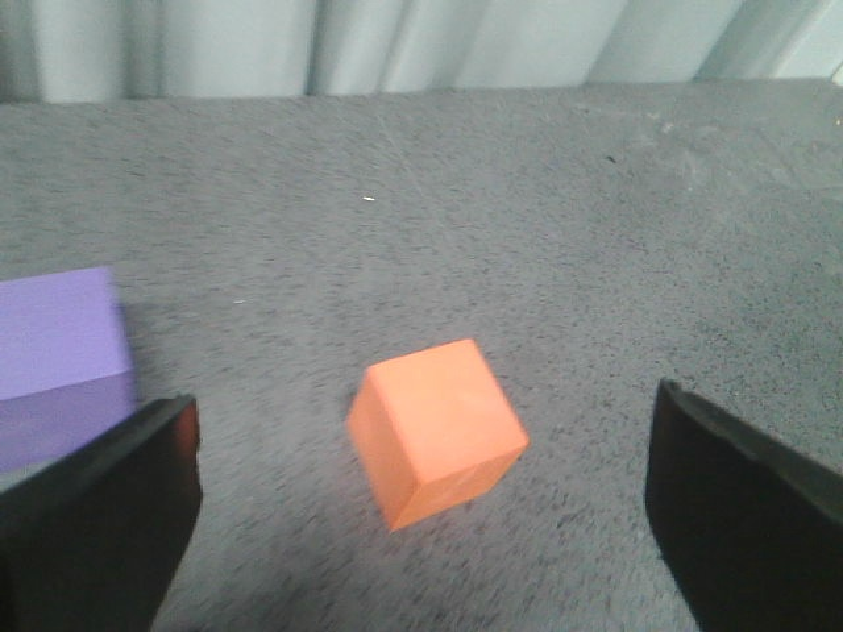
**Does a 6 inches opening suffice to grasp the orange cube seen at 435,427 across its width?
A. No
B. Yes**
B

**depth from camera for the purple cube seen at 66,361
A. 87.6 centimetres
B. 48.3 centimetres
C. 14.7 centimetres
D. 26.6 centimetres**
D

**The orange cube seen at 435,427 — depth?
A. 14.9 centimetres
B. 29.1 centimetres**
B

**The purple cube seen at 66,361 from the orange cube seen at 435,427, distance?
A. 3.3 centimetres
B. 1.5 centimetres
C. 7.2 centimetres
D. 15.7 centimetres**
D

